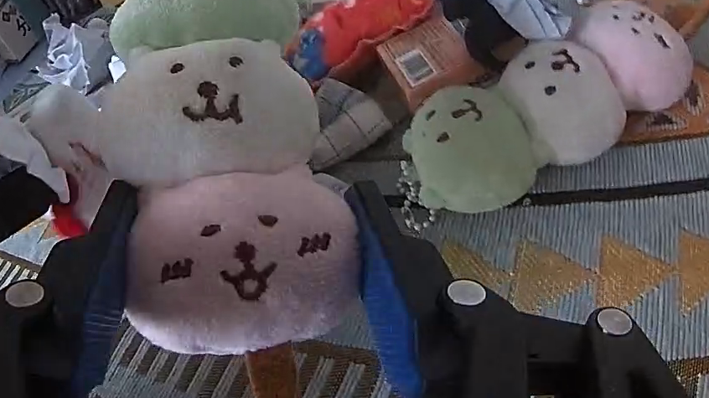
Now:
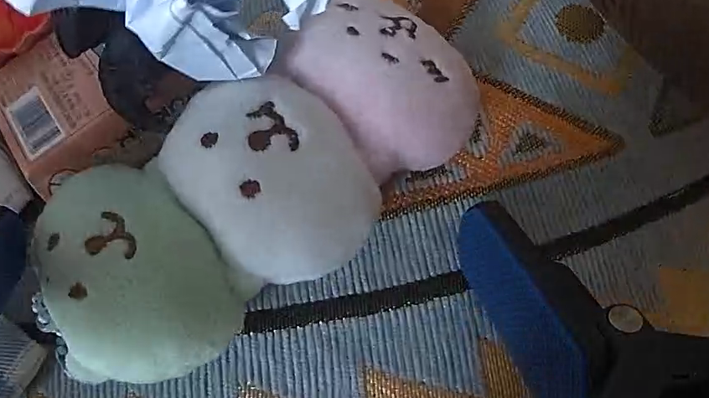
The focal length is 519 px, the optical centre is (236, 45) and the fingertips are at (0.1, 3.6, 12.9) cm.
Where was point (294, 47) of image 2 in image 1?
[581, 27]
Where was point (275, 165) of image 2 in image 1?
[566, 80]
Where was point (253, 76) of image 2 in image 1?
[556, 38]
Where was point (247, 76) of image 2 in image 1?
[553, 37]
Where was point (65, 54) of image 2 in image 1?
[446, 19]
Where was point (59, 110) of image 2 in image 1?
[433, 60]
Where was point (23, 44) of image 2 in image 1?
[409, 24]
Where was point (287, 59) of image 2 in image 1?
[576, 33]
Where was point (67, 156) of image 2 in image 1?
[437, 85]
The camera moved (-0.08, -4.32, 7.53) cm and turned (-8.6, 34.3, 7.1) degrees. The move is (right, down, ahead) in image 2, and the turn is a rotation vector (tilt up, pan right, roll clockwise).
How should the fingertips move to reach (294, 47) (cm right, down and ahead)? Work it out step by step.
Same point in image 1: (581, 27)
Lens distortion: too large to triangulate
Depth by eye ≈ 11.5 cm
Right of the camera = (x - centre x) × depth / focal length = (294 - 236) × 11.5 / 519 = 1.3 cm
Down from the camera = (y - centre y) × depth / focal length = (47 - 45) × 11.5 / 519 = 0.0 cm
From the fingertips = (right, down, depth) - fingertips = (1.3, 0.0, 11.5) - (0.1, 3.6, 12.9) = (1.2, -3.6, -1.4) cm
Between the fingers? no
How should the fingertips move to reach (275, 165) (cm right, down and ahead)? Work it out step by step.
Same point in image 1: (566, 80)
Lens distortion: noticeable, but triangulation still works here
With the camera's turn undone = (566, 80) rotated by (8.6, -34.3, -7.1) degrees = (217, -17)
Disparity in y = -17 - 165 = -182 px
Pixels from centre = -17 - 45 = -62 px
Depth = (focal length × move down - pixels from centre × move ahead) / disparity = (519 × (-4.32) - (-62) × 7.53) / (-182) = (-2242.08 - (-466.86)) / (-182) = -1775.22 / (-182) = 9.8 cm
Right of the camera = (x - centre x) × depth / focal length = (275 - 236) × 9.8 / 519 = 0.7 cm
Down from the camera = (y - centre y) × depth / focal length = (165 - 45) × 9.8 / 519 = 2.3 cm
From the fingertips = (right, down, depth) - fingertips = (0.7, 2.3, 9.8) - (0.1, 3.6, 12.9) = (0.6, -1.3, -3.1) cm
Between the fingers? no
